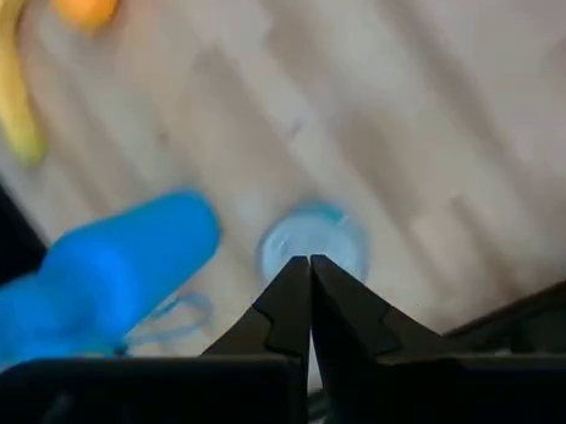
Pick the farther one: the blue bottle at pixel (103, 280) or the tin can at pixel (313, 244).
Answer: tin can
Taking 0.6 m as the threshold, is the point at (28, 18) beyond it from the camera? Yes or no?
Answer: no
